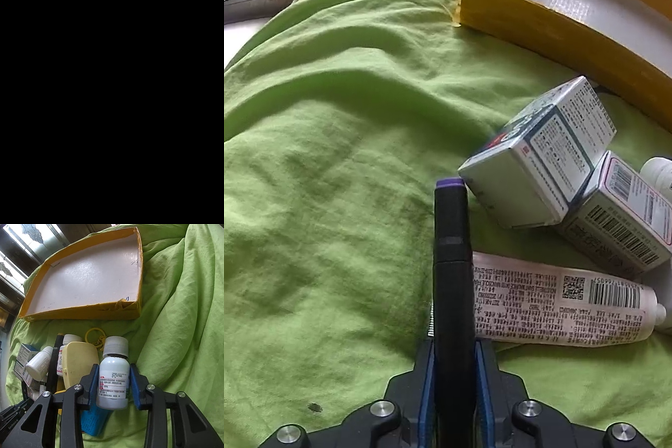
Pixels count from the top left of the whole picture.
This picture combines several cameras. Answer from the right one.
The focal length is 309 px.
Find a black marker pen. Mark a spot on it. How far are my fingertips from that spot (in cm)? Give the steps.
Where the fingertips would meet: at (454, 350), depth ≈ 13.1 cm
Black marker pen: at (453, 322), depth ≈ 10.5 cm
Forward = object depth − fingertip depth = 10.5 − 13.1 = -2.6 cm
Right of the fingertips ≈ 0.0 cm
Down from the fingertips ≈ -1.7 cm
Total distance = √(forward² + right² + down²) = √((-2.6)² + 0.0² + (-1.7)²) = 3.1 cm
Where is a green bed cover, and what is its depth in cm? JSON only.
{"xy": [269, 202], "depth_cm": 10.2}
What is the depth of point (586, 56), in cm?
15.7
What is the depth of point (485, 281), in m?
0.115
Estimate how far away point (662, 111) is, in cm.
16.5
